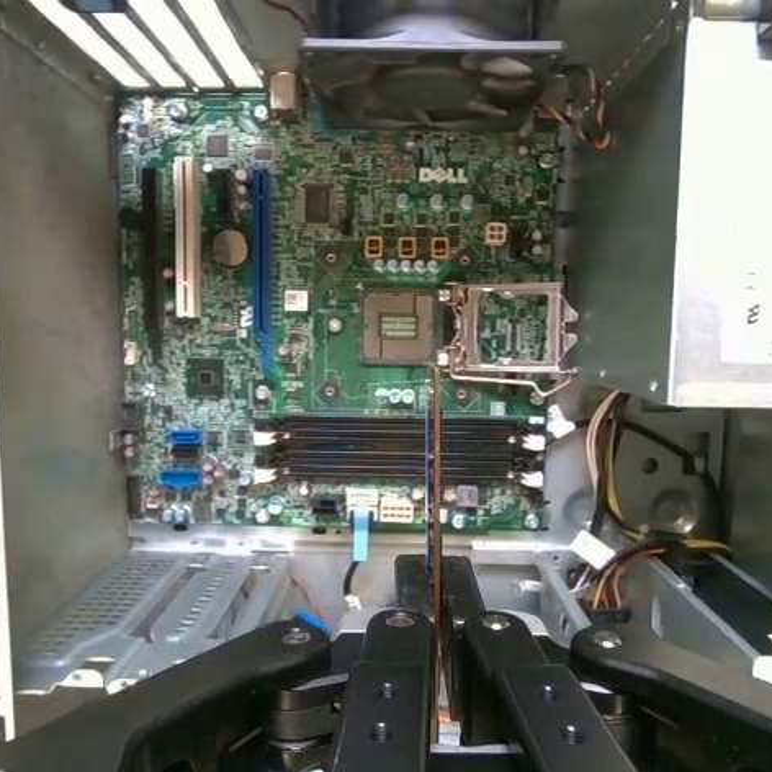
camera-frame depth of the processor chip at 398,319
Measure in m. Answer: 0.365 m
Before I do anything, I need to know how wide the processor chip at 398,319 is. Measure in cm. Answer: 4.0 cm
